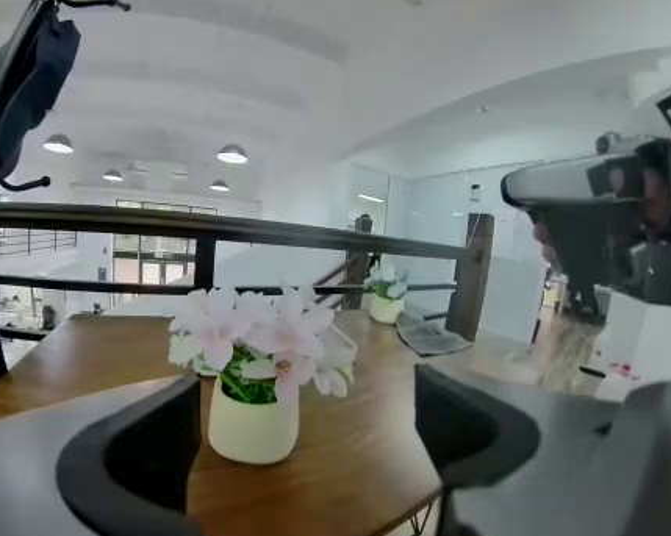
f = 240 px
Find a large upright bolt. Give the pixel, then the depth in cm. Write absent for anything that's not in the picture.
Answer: absent
Depth of pixel x=118, y=286 from the viewer in cm? No need to be exact.
Answer: 51 cm
Tell me the distance from the viewpoint to the cream pot at x=254, y=419. (Unit: cm) No need to be exact. Write absent for anything that's not in the picture.
Answer: 19 cm
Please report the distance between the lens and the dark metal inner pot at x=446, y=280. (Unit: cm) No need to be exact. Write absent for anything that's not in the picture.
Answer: absent
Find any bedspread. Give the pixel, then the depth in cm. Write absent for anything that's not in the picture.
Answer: absent
